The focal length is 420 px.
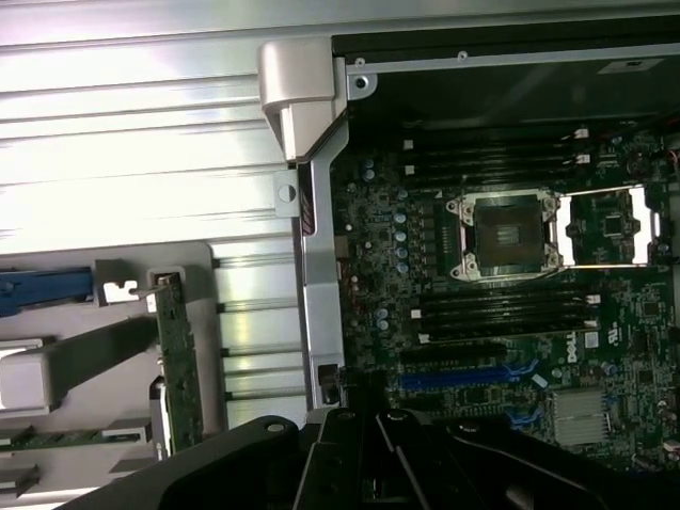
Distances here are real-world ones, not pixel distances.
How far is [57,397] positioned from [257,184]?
216mm

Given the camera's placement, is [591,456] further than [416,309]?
Yes

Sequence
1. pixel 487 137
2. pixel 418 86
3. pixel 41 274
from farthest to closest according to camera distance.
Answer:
pixel 487 137, pixel 41 274, pixel 418 86

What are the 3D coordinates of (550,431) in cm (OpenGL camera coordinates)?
(18.0, -15.1, -35.5)

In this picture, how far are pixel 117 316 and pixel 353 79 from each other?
29.2 cm

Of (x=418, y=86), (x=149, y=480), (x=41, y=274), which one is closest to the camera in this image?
(x=149, y=480)

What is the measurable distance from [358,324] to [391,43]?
22.0 centimetres

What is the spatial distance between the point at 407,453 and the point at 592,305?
32.4cm

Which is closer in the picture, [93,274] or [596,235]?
[93,274]

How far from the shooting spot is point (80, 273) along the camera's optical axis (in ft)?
1.024

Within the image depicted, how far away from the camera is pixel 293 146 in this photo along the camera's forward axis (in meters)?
0.208

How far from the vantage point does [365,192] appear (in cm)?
35.1

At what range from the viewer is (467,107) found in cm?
29.3

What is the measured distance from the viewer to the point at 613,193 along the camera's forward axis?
1.165 feet

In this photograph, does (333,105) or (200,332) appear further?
(200,332)

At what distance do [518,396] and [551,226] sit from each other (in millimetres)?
147

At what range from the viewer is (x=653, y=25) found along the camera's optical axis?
22.0 centimetres

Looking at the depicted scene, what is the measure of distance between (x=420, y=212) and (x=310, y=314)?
18.0 centimetres

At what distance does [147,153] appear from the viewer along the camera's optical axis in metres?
0.367

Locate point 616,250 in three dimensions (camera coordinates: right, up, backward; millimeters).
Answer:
(236, 4, -356)

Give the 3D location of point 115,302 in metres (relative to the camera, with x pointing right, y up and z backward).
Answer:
(-0.134, -0.028, -0.248)

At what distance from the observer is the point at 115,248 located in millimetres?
366

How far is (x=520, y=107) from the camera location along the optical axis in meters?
0.307
